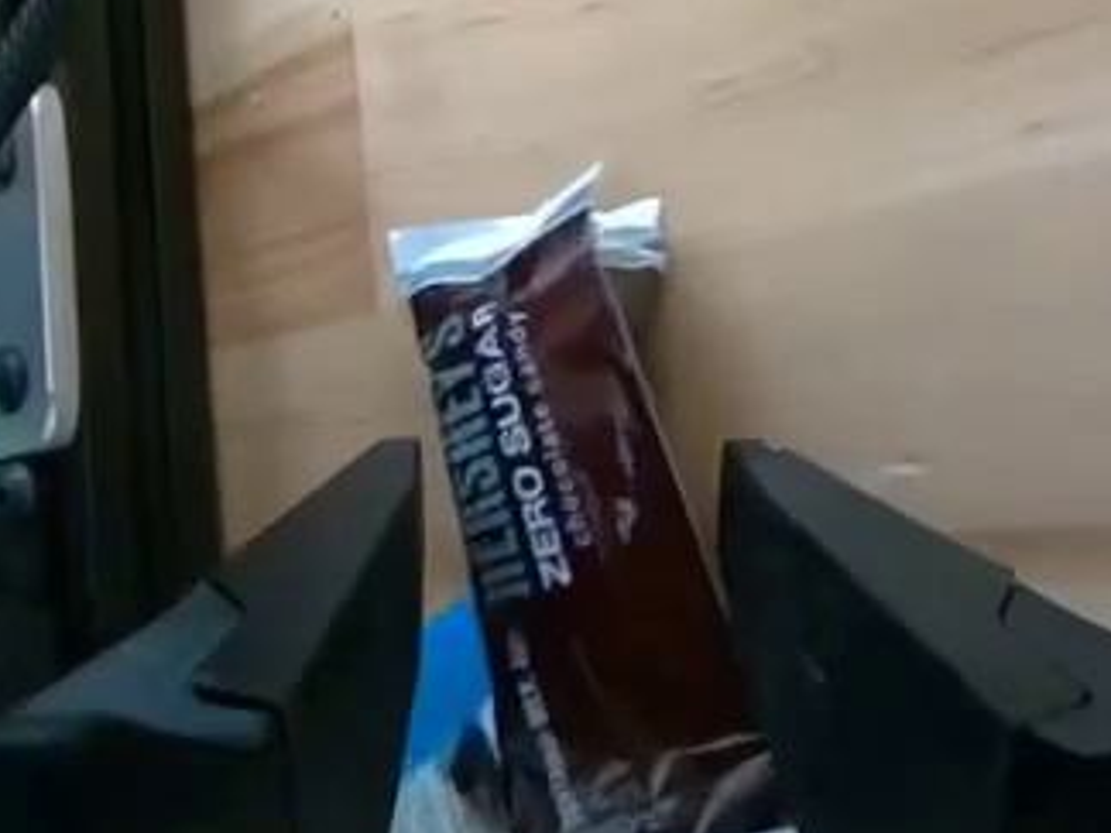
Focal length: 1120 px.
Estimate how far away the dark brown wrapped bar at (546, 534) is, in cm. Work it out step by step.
Real size ≈ 2.2 cm
Edges: (467, 555), (680, 501)
Apparent size = √((680 − 467)² + (555 − 501)²) = 220 px
Distance from the camera = focal length × real size ÷ apparent size = 1120 × 2.2 ÷ 220 = 11.2 cm
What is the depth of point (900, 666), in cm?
7.1
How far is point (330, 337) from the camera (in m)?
0.146
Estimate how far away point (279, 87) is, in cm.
15.5
